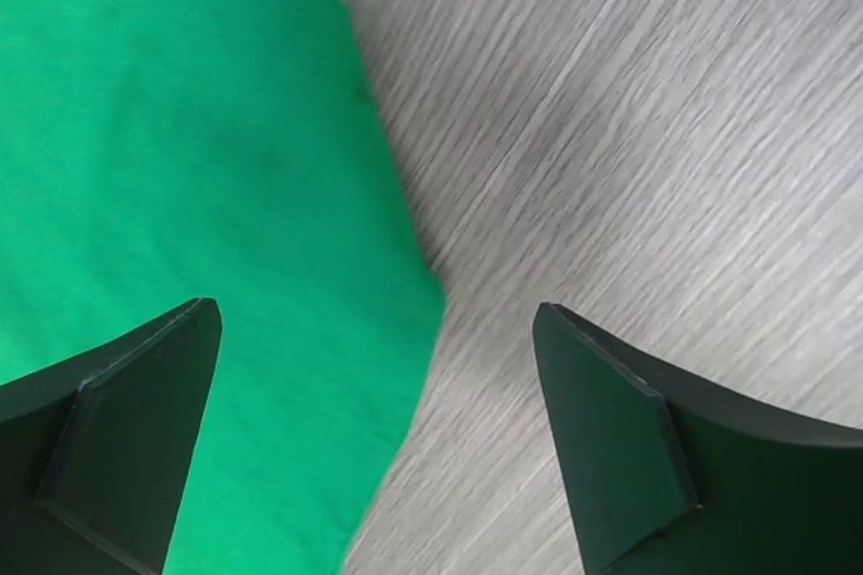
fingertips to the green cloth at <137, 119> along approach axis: 6.2 cm
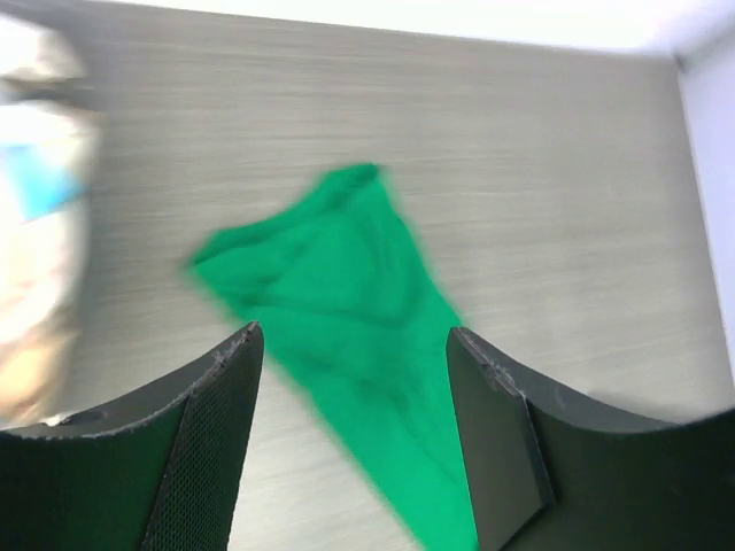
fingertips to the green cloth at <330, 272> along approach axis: 21.6 cm
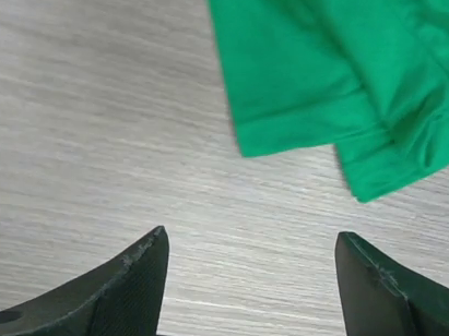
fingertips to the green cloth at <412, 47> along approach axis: 9.9 cm
